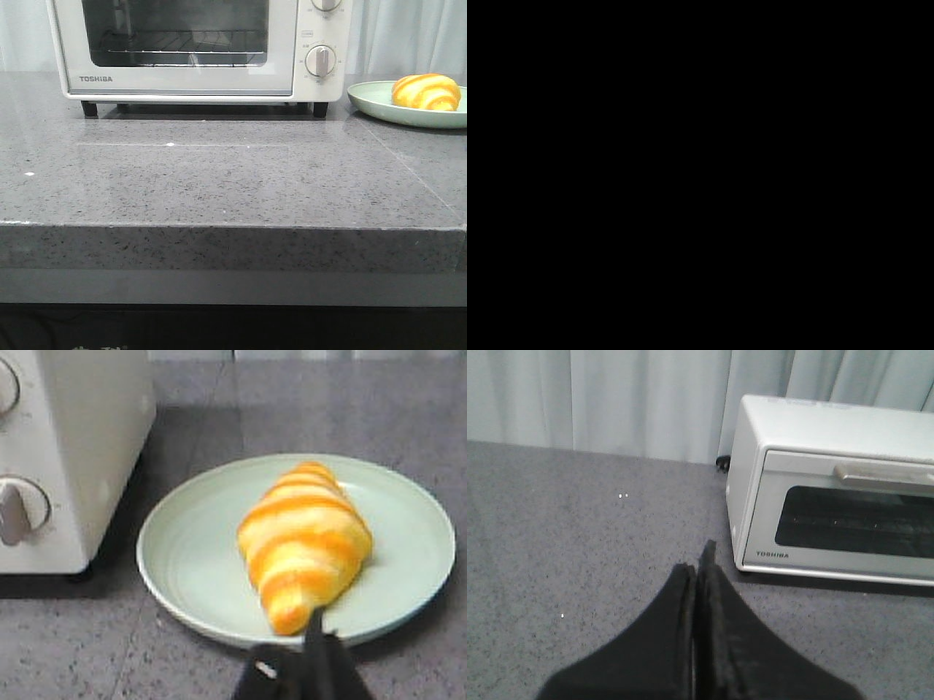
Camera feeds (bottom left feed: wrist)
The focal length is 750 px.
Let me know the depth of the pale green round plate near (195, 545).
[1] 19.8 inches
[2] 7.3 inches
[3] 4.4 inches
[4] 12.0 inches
1
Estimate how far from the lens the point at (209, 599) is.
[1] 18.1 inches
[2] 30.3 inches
1
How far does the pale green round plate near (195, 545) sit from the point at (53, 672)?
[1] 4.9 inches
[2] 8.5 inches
1
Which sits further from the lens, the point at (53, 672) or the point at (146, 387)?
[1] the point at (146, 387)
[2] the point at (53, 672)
1
